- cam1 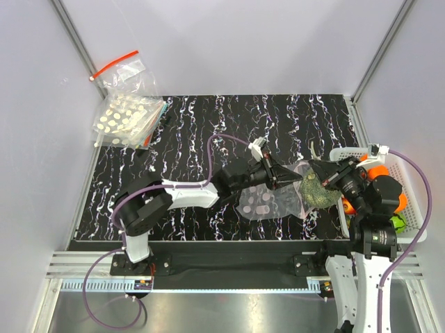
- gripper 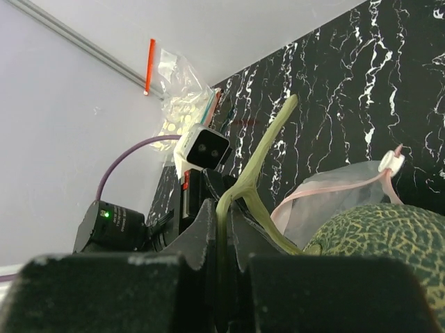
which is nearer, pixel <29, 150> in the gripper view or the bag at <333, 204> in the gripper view the bag at <333, 204> in the gripper view
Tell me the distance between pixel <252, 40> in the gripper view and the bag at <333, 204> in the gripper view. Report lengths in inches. 22.7 inches
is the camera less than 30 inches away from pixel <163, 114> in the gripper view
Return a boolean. false
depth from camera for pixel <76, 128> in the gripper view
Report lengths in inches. 34.0 inches
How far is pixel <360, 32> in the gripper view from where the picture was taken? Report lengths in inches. 22.0 inches
